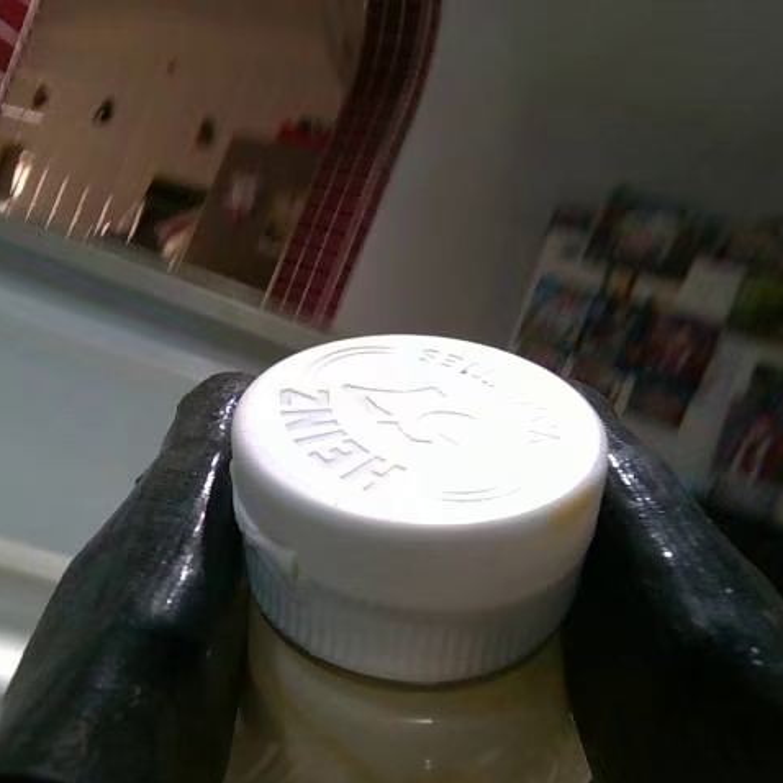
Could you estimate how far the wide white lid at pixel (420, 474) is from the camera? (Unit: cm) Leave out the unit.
5.9
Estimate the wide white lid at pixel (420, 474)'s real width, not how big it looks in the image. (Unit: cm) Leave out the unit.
3.3
